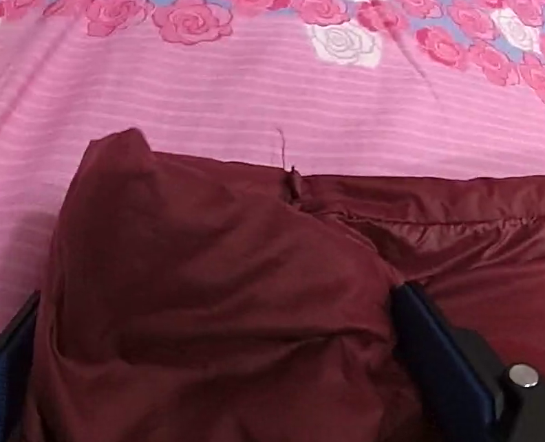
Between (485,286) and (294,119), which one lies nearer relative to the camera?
(485,286)

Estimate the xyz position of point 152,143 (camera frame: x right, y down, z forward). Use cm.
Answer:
(-4.2, -2.7, 14.3)

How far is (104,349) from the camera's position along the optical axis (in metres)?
0.098

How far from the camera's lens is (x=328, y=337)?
10.7 cm

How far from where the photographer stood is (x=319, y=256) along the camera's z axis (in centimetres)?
11.1

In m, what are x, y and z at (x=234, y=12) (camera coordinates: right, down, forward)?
(-0.016, -0.098, 0.183)

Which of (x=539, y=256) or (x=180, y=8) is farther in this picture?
(x=180, y=8)

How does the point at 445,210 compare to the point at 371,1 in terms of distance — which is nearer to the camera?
the point at 445,210

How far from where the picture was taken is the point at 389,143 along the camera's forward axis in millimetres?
161

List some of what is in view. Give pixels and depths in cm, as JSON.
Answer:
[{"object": "pink-and-blue rose-print bed cover", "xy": [154, 106], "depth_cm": 15.2}]

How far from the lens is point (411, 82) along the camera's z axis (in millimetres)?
180

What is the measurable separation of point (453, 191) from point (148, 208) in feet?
0.320

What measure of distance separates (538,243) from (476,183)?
3.4cm

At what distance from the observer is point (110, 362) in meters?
0.097

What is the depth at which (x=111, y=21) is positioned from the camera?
169 mm

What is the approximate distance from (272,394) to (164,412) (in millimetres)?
27

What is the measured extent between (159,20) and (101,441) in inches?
6.64

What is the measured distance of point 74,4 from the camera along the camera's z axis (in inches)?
6.72
